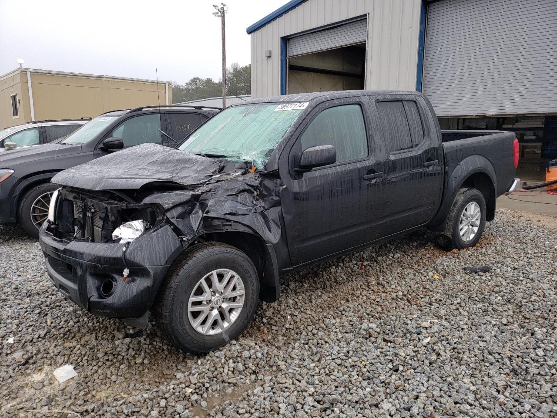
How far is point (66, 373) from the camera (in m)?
2.805
